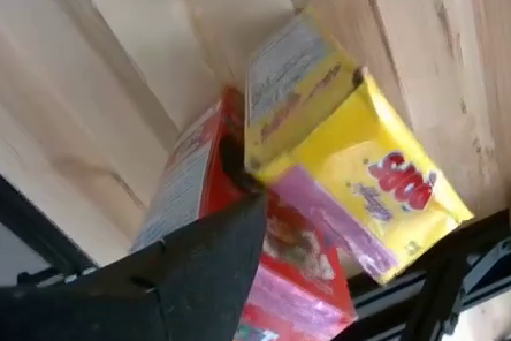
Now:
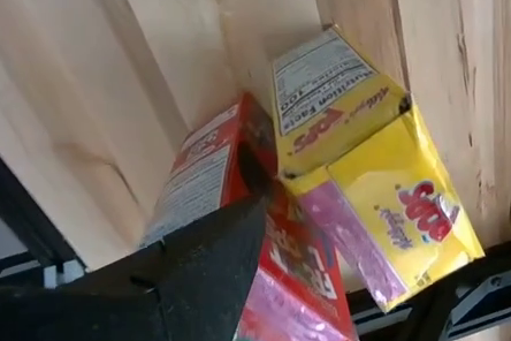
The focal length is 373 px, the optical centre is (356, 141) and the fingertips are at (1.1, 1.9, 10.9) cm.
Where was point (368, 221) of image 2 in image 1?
[343, 198]
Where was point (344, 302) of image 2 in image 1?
[342, 279]
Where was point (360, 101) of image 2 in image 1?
[316, 81]
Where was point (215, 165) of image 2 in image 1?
[198, 160]
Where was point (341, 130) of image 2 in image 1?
[300, 113]
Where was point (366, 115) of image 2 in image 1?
[322, 95]
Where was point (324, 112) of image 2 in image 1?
[285, 98]
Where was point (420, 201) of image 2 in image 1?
[392, 172]
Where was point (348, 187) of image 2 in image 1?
[315, 167]
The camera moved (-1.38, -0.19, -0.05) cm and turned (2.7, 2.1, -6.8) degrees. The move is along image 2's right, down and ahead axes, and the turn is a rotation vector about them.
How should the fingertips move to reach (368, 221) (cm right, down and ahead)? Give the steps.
In image 1: (343, 198)
Lens distortion: small
Without the rotation = (343, 198) rotated by (-2.7, -2.1, 6.8) degrees = (321, 213)
Shift in x = 321 - 368 = -47 px
Pixels from centre = 321 - 356 = -35 px
Depth = (focal length · move right - pixels from centre · move ahead) / shift = (373 · (-1.38) - (-35) · (-0.05)) / (-47) = (-514.74 - 1.75) / (-47) = -516.49 / (-47) = 11.0 cm
Right of the camera = (x - centre x) · depth / focal length = (368 - 356) · 11.0 / 373 = 0.4 cm
Down from the camera = (y - centre y) · depth / focal length = (221 - 141) · 11.0 / 373 = 2.4 cm
Offset = (right, down, depth) - fingertips = (0.4, 2.4, 11.0) - (1.1, 1.9, 10.9) = (-0.7, 0.5, 0.1) cm
Between the fingers? yes
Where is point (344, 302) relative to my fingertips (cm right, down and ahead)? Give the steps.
In image 1: (342, 279)
Lens distortion: small
Without the rotation = (342, 279) rotated by (-2.7, -2.1, 6.8) degrees = (310, 296)
Shift in x = 310 - 344 = -34 px
Pixels from centre = 310 - 356 = -46 px
Depth = (focal length · move right - pixels from centre · move ahead) / shift = (373 · (-1.38) - (-46) · (-0.05)) / (-34) = (-514.74 - 2.3) / (-34) = -517.04 / (-34) = 15.2 cm
Right of the camera = (x - centre x) · depth / focal length = (344 - 356) · 15.2 / 373 = -0.5 cm
Down from the camera = (y - centre y) · depth / focal length = (302 - 141) · 15.2 / 373 = 6.6 cm
Offset = (right, down, depth) - fingertips = (-0.5, 6.6, 15.2) - (1.1, 1.9, 10.9) = (-1.6, 4.7, 4.3) cm
Between the fingers? no
